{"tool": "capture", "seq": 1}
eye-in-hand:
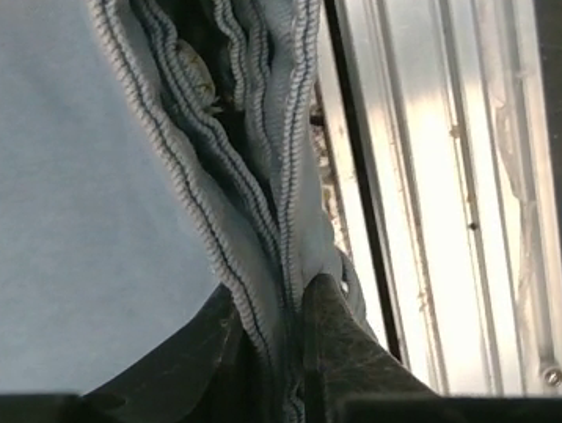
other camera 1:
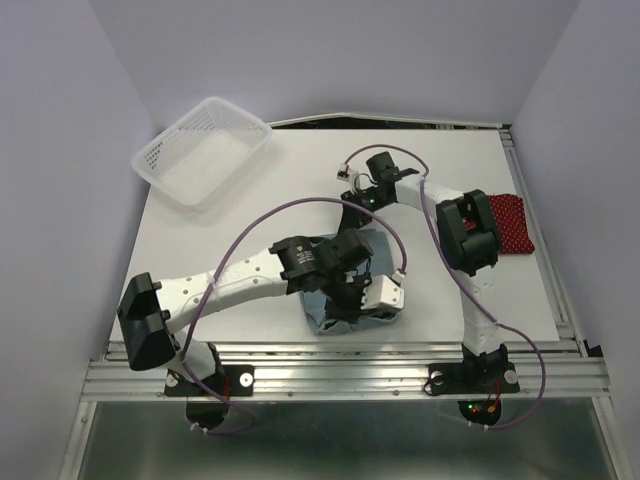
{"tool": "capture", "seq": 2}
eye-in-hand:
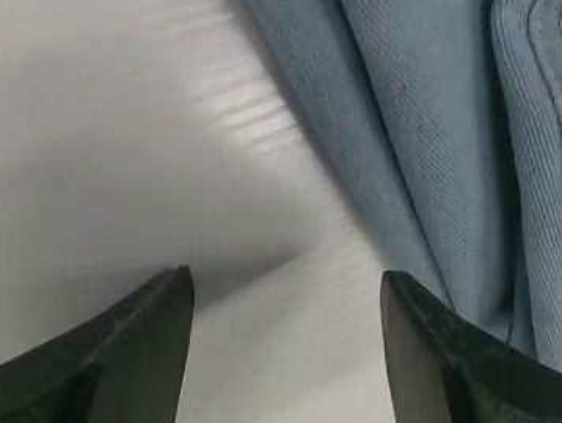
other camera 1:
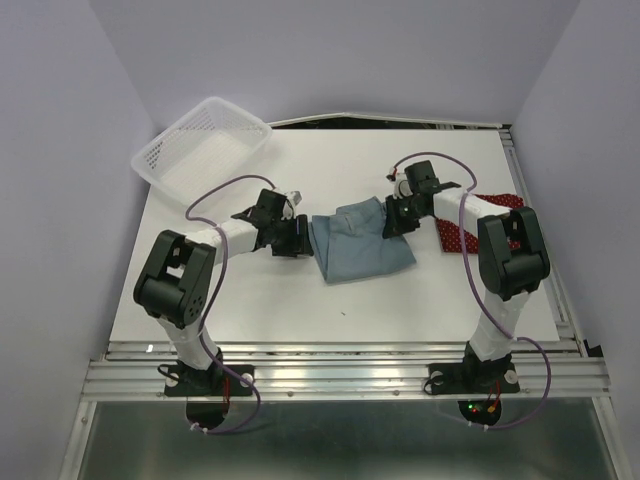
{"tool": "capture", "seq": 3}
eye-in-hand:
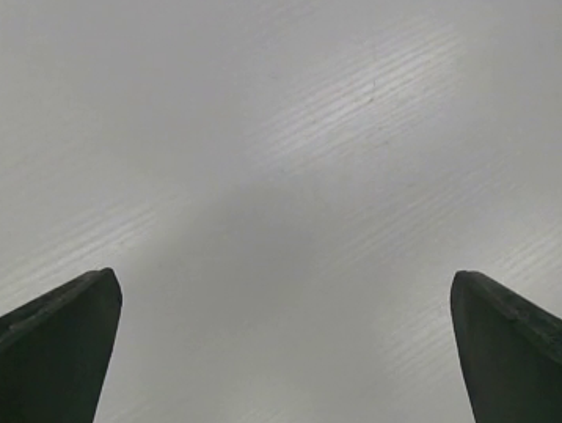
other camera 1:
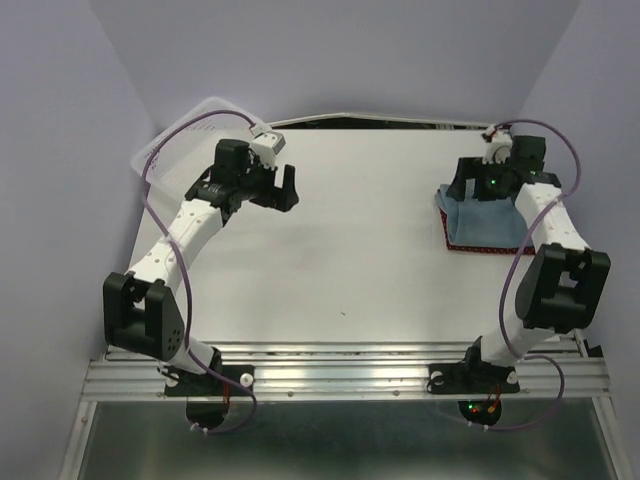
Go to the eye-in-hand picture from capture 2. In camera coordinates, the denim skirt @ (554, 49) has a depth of 14.8cm.
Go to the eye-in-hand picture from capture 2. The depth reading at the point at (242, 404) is 16.9cm.
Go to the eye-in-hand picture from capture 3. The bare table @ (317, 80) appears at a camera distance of 33.3cm.
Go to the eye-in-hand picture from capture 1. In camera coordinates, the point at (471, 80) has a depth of 28.8cm.
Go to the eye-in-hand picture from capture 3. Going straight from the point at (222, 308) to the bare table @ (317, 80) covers 13.3cm.
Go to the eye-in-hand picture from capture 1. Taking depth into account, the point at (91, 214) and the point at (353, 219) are 12.4cm apart.
